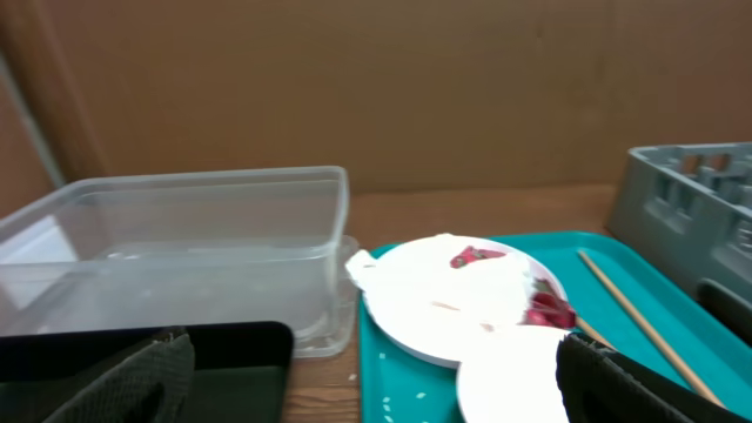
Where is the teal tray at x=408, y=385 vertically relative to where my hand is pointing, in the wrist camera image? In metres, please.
Down 0.177 m
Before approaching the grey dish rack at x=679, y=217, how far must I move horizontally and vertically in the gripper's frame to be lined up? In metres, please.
Right 0.306 m, down 0.101 m
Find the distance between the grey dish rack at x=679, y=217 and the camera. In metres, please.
0.382 m
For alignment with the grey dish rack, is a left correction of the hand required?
No
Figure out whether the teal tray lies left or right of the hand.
Right
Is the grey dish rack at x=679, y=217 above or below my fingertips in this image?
Above
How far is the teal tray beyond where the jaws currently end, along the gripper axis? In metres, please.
0.134 m
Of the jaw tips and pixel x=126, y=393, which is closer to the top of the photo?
The jaw tips
